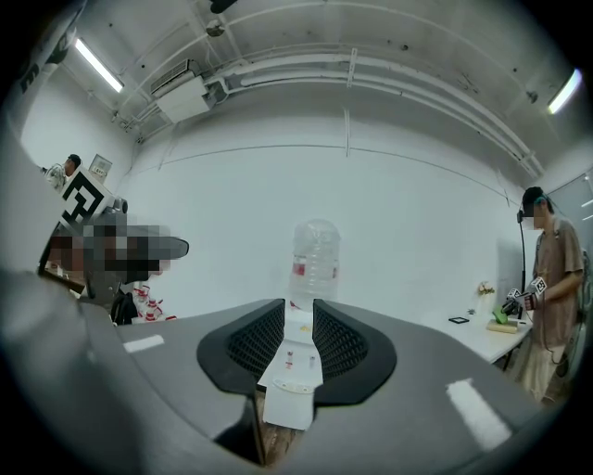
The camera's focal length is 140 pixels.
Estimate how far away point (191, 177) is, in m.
1.304
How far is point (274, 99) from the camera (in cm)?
139.9
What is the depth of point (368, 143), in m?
1.020
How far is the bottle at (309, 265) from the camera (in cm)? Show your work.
True span ≈ 22.8 cm
Edge pixels: (292, 264), (338, 267)
Apparent span = √((338 - 292)² + (267 - 264)²) = 46 px
Distance from the camera = focal length × true span / apparent span = 140 × 22.8 / 46 = 69.4 cm
